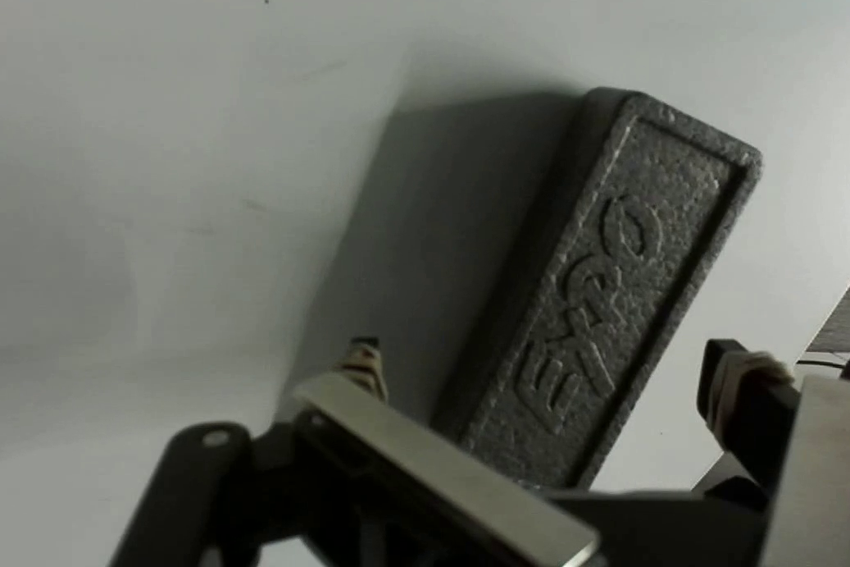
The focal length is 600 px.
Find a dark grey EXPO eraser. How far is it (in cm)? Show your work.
Location: (606, 304)
Edges: (509, 252), (674, 334)
Size in pixels = sqrt((674 - 509)**2 + (334 - 252)**2) = 184 px
Physical size ~ 5.5 cm
Distance from the camera = focal length * physical size / size in pixels = 600 * 5.5 / 184 = 17.9 cm
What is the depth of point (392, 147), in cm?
18.0
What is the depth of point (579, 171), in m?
0.166
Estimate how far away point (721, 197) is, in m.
0.171
